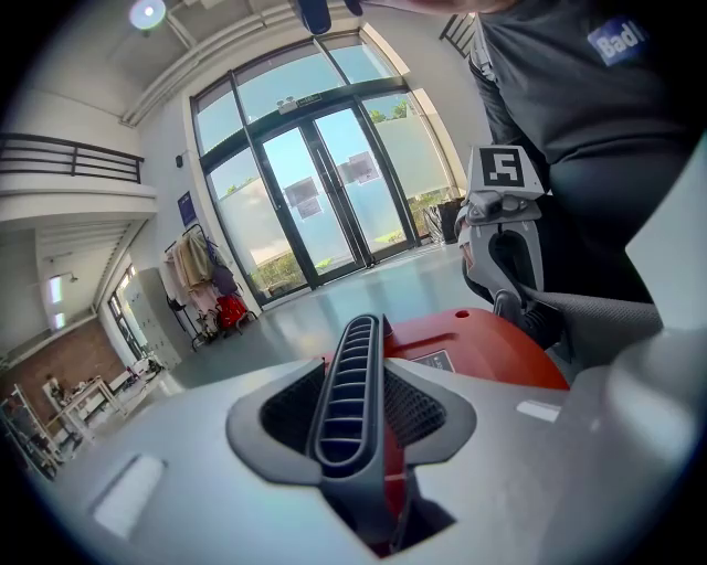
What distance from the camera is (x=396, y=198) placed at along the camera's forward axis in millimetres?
2031

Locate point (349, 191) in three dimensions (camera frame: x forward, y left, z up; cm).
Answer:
(198.9, 3.5, 113.9)

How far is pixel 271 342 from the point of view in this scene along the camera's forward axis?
47.40 inches

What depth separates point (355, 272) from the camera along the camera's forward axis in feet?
7.251

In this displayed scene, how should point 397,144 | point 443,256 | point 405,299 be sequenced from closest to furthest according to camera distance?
1. point 405,299
2. point 443,256
3. point 397,144

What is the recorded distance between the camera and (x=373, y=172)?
1.940 meters

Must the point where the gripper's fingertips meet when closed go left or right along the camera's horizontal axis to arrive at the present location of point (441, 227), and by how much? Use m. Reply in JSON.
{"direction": "right", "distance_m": 1.015}

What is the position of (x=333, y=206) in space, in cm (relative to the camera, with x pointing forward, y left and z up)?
(202.2, 24.6, 93.8)

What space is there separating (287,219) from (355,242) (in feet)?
3.052

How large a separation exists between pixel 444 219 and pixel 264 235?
7.441 feet

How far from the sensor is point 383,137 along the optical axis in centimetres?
181.7

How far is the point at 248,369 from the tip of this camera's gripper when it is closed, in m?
1.220

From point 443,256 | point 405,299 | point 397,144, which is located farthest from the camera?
point 397,144

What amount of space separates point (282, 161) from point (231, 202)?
91.5 centimetres

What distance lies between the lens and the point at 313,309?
1536 mm

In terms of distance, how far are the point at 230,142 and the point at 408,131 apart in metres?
2.507

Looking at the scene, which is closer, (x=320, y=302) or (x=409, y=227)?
(x=320, y=302)

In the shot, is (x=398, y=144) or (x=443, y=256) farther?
(x=398, y=144)

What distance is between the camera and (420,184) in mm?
2009

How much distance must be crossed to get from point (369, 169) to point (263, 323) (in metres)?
2.288

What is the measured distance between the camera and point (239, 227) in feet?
6.645

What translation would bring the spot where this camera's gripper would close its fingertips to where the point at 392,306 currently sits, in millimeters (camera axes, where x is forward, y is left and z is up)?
(919, -246, -111)

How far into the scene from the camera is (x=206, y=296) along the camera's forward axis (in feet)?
5.367

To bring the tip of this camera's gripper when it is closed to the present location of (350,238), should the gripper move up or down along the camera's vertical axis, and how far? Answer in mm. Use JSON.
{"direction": "up", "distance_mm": 592}

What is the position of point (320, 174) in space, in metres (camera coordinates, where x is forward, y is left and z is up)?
(1.909, 0.401, 1.348)

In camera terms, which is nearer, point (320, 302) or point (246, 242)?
point (320, 302)

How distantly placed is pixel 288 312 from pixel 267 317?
390 mm
